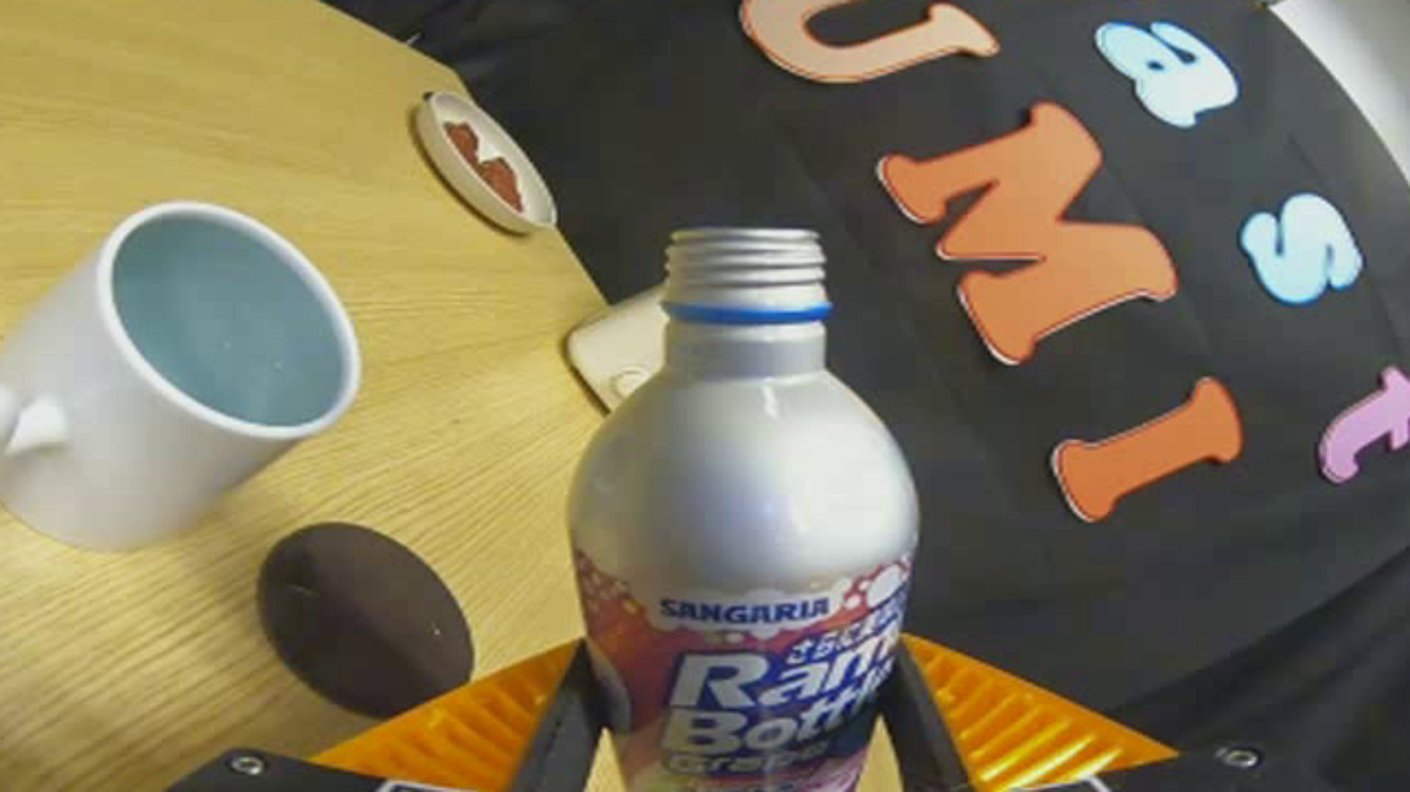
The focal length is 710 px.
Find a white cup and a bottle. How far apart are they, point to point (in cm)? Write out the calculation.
White cup: at (224, 331), depth: about 18.9 cm
Bottle: at (738, 495), depth: about 10.9 cm
Difference across the image: about 17.2 cm
Depth difference = 18.9 - 10.9 = 8.0 cm
Total distance = sqrt(difference across the image^2 + depth difference^2) = sqrt(17.2^2 + 8.0^2) = 19.0 cm
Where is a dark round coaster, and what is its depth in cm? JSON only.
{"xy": [360, 609], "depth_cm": 24.6}
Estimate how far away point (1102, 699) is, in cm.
83.2
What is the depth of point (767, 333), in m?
0.116
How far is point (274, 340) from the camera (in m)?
0.193
